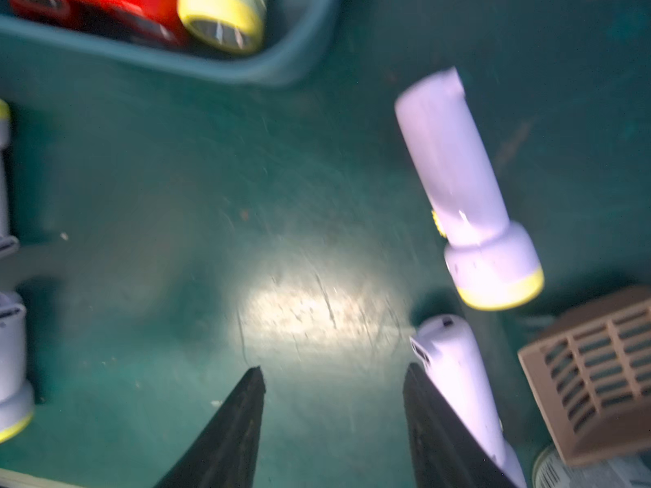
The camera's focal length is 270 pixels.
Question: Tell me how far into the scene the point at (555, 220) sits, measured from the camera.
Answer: 17.8 cm

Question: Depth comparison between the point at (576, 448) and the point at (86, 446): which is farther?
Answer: the point at (86, 446)

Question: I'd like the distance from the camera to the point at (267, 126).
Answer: 19.1 cm

